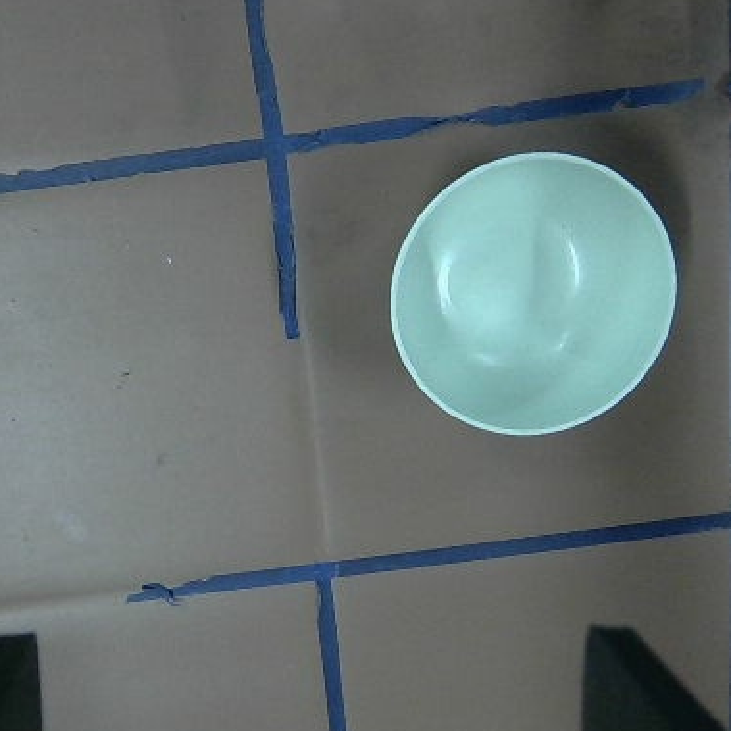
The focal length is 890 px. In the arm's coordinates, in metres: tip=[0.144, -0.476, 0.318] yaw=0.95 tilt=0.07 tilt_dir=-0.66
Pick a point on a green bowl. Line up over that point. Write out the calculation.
Green bowl: pixel (533, 285)
Spot straight below the gripper: (266, 340)
Error right in the picture: about 0.141 m
Error up in the picture: about 0.027 m
Picture right, in the arm's axes = (cos(yaw), sin(yaw)) = (cos(0.95), sin(0.95)) = (0.582, 0.813)
Picture up, in the arm's axes = (-sin(yaw), cos(yaw)) = (-0.813, 0.582)
Move = error right * picture right + error up * picture up = 0.141 * (0.582, 0.813) + 0.027 * (-0.813, 0.582) = (0.060, 0.130) m
New position = tip + move = (0.144, -0.476) + (0.060, 0.130) = (0.204, -0.346) m
Length of the move = sqrt(0.060^2 + 0.130^2) = 0.143 m
Already lined up (within 0.02 m)? 0.143 >= 0.02, so no
